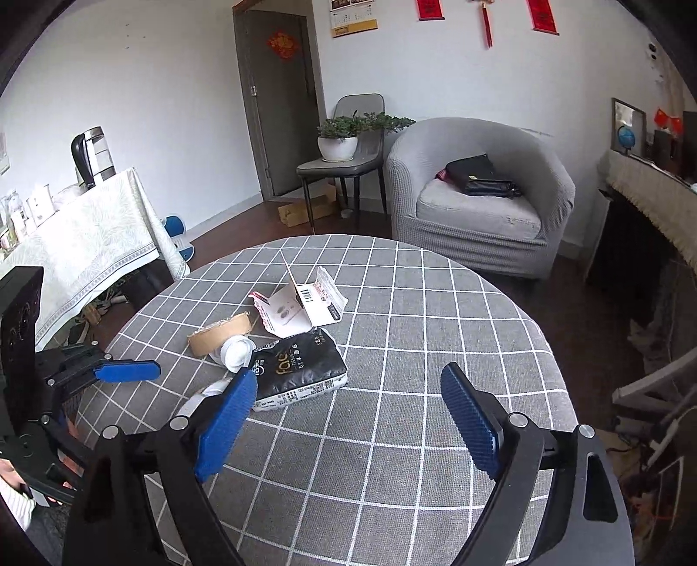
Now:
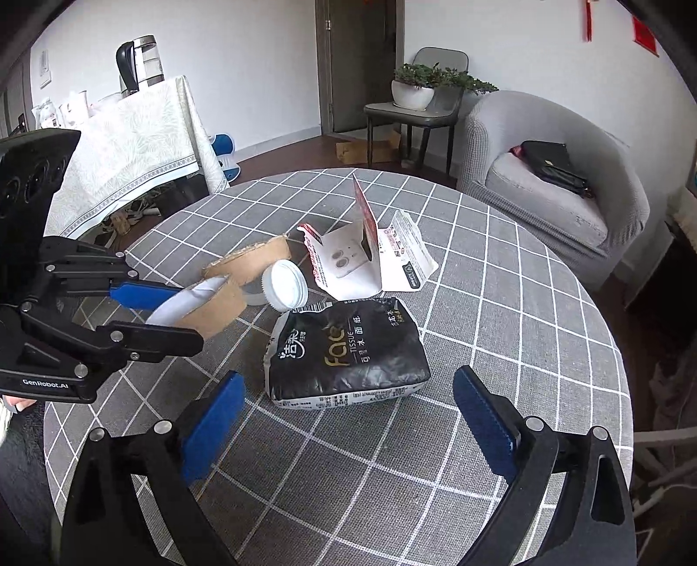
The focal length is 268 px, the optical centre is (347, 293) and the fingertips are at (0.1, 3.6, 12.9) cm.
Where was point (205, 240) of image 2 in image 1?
[183, 316]
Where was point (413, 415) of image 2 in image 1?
[346, 400]
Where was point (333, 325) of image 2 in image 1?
[281, 352]
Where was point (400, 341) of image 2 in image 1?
[325, 353]
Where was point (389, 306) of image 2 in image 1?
[316, 334]
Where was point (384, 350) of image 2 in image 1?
[314, 360]
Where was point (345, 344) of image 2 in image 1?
[288, 361]
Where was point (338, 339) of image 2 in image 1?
[284, 359]
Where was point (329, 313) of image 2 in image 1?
[278, 347]
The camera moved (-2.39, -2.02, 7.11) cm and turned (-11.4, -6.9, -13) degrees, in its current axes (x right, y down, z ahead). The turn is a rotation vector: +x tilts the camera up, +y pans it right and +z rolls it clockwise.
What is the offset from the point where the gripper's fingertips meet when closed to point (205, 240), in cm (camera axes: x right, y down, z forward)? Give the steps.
Same point in image 1: (183, 316)
Lens distortion: too large to triangulate
Depth ≈ 21.8 cm
Right of the camera ≈ -13.1 cm
Down from the camera ≈ -4.9 cm
From the fingertips = (right, down, depth) - fingertips = (-13.1, -4.9, 21.8) - (0.1, 3.6, 12.9) = (-13.2, -8.5, 8.9) cm
Between the fingers? no
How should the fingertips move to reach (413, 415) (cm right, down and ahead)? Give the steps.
Same point in image 1: (346, 400)
Lens distortion: small
Without the rotation = (346, 400) rotated by (11.4, 6.9, 13) degrees = (360, 343)
Disparity in y = 343 - 415 = -72 px
Pixels from centre = 343 - 293 = 50 px
Depth = (focal length × move down - pixels from centre × move ahead) / disparity = (268 × (-2.02) - 50 × 7.11) / (-72) = (-541.36 - 355.5) / (-72) = -896.86 / (-72) = 12.5 cm
Right of the camera ≈ 3.4 cm
Down from the camera ≈ 6.3 cm
From the fingertips = (right, down, depth) - fingertips = (3.4, 6.3, 12.5) - (0.1, 3.6, 12.9) = (3.3, 2.7, -0.4) cm
Between the fingers? no
